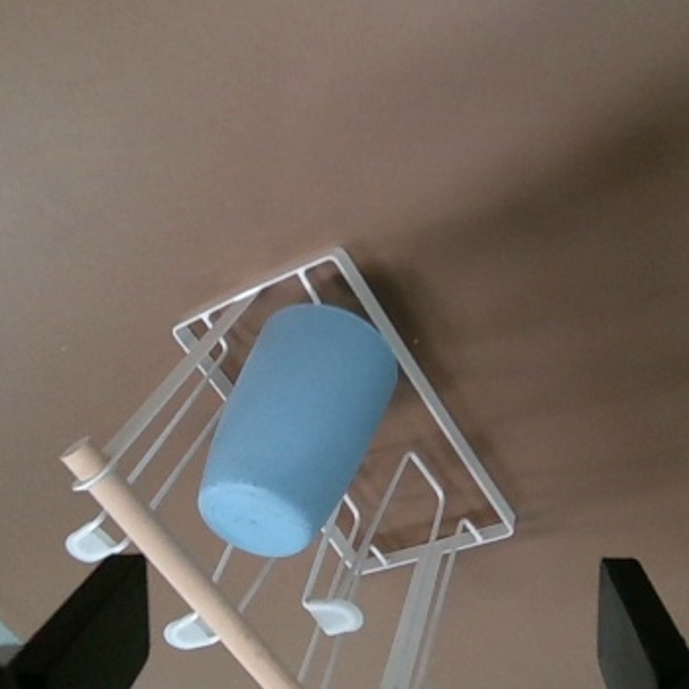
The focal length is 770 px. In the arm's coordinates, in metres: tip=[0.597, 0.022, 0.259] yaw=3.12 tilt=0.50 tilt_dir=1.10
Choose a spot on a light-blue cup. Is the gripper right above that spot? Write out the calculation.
Light-blue cup: at (300, 430)
Spot straight below the gripper: (522, 141)
Error right in the picture ≈ -0.080 m
Error up in the picture ≈ -0.093 m
Picture right, in the arm's axes = (cos(yaw), sin(yaw)) = (cos(3.12), sin(3.12)) = (-1.000, 0.022)
Picture up, in the arm's axes = (-sin(yaw), cos(yaw)) = (-0.022, -1.000)
Move = error right · picture right + error up · picture up = -0.080 · (-1.000, 0.022) + (-0.093) · (-0.022, -1.000) = (0.082, 0.091) m
New position = tip + move = (0.597, 0.022) + (0.082, 0.091) = (0.679, 0.113) m
Distance to move = √(0.082² + 0.091²) = 0.122 m
Lined up (within 0.02 m)? 0.122 ≥ 0.02, so no
